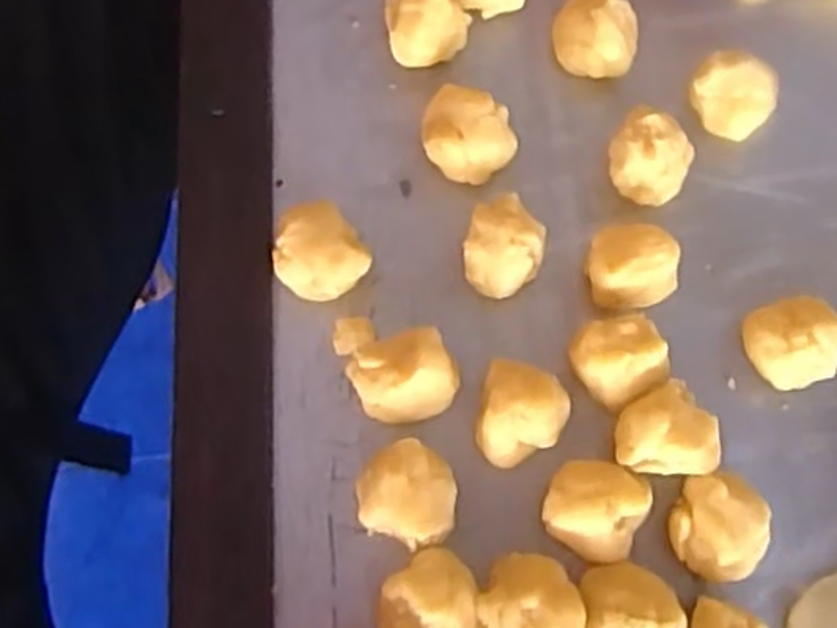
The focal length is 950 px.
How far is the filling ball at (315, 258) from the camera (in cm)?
35.8
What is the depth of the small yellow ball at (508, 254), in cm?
36.2
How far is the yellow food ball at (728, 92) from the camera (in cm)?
38.5
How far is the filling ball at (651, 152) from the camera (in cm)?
37.6
